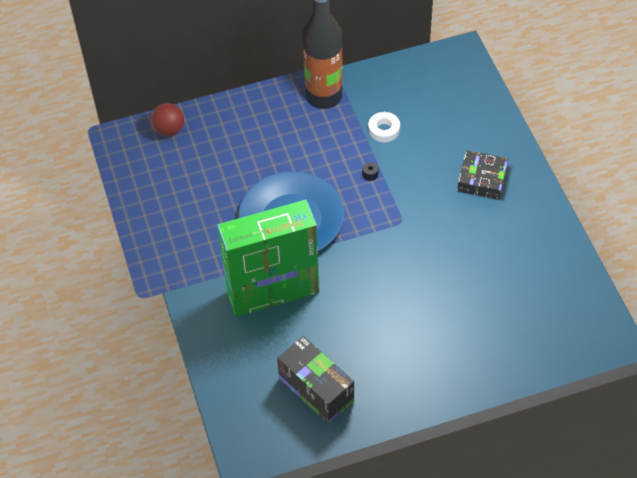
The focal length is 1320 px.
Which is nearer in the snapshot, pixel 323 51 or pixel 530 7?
pixel 323 51

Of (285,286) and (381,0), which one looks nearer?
(285,286)

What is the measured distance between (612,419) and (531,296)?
28.7 cm

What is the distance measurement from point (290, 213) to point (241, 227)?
0.088 meters

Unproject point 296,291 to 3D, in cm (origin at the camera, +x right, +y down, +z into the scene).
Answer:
(-4.1, 9.6, 242.7)

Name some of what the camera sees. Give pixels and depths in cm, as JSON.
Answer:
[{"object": "box", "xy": [270, 257], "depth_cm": 230.9}]

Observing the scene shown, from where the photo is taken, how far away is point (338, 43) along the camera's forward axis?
256.8cm

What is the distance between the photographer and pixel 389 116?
2667mm

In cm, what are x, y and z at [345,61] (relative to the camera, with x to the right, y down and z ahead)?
(6.6, -42.7, 317.1)

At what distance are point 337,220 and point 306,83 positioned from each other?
12.72 inches

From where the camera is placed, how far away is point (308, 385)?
7.423 feet

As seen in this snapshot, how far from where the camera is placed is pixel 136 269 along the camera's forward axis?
249.5cm

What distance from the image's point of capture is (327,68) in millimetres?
2603

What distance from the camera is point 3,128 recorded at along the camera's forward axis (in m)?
3.685

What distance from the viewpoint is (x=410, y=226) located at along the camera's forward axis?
253.7 centimetres

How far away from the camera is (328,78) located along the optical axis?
8.623 ft

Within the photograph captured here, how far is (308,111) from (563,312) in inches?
26.66

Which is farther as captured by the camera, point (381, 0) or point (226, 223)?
point (381, 0)
